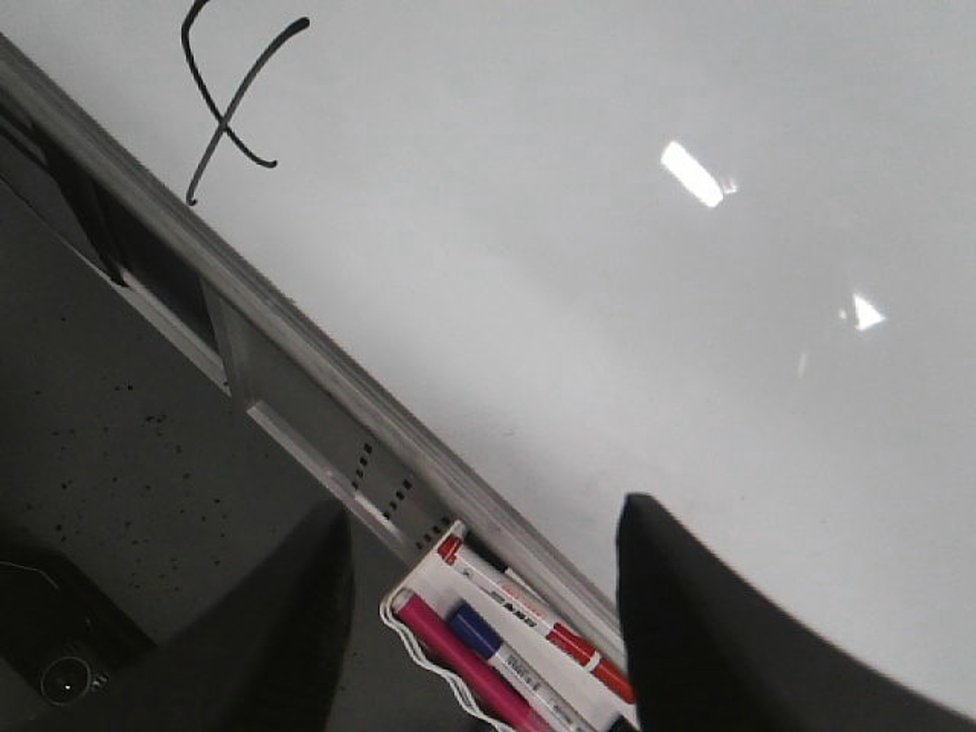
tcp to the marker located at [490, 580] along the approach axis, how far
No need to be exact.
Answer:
10in
